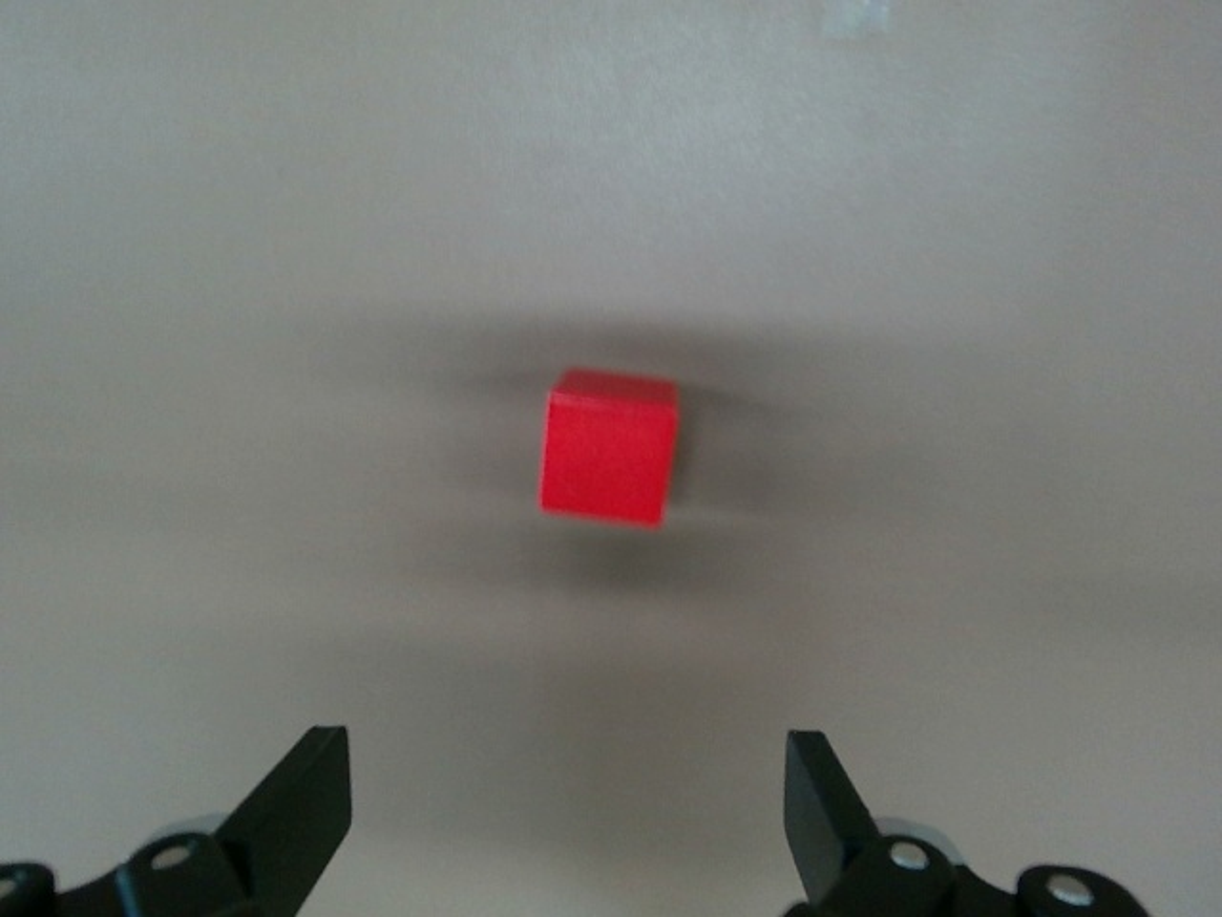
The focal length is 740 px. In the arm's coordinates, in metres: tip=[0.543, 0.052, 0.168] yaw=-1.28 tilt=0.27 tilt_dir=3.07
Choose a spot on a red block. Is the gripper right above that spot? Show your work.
Red block: at (613, 447)
Where the gripper would land: (622, 515)
Gap right in the image ≈ -0.002 m
Gap up in the image ≈ 0.027 m
Image right, in the arm's axes = (cos(yaw), sin(yaw)) = (cos(-1.28), sin(-1.28)) = (0.287, -0.958)
Image up, in the arm's axes = (-sin(yaw), cos(yaw)) = (0.958, 0.287)
Move = gap right × image right + gap up × image up = -0.002 × (0.287, -0.958) + 0.027 × (0.958, 0.287) = (0.025, 0.010) m
Target = tip + move = (0.543, 0.052) + (0.025, 0.010) = (0.568, 0.062) m
Length of the move = √(0.025² + 0.010²) = 0.027 m
Lined up (within 0.02 m)? 0.027 ≥ 0.02, so no
